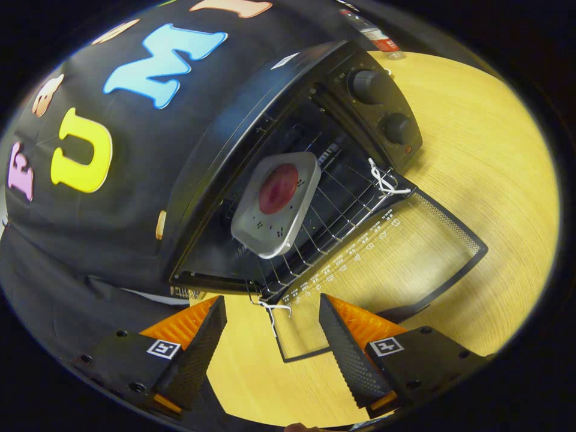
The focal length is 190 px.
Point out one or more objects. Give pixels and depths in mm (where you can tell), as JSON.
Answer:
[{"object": "wire rack", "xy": [342, 216]}, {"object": "black toaster oven", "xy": [245, 119]}, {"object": "white square plate", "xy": [279, 203], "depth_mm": 227}, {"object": "wooden table", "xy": [486, 179]}, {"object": "bottle", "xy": [375, 33]}]

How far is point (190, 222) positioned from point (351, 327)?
0.442 ft

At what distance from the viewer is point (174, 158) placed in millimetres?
489

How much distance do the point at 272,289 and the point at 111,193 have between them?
637mm

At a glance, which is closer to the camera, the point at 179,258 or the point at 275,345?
the point at 179,258

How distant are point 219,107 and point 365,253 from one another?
22.30 inches

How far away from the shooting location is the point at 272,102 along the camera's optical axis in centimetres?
9.7

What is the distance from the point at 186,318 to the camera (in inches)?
3.67

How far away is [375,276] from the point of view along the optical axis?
0.631ft

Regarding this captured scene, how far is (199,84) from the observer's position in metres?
0.389

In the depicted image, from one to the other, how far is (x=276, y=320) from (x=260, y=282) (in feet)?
0.248

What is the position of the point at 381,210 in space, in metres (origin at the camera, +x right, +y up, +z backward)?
(0.100, 0.007, -0.188)

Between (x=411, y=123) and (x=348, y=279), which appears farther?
(x=348, y=279)

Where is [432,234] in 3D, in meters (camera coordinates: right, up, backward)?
(0.158, -0.022, -0.165)

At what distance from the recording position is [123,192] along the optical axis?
460 millimetres

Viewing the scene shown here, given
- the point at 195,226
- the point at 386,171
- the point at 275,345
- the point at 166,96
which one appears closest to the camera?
the point at 195,226

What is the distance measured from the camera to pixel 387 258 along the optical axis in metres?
0.191

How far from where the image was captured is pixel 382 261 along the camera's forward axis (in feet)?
0.641
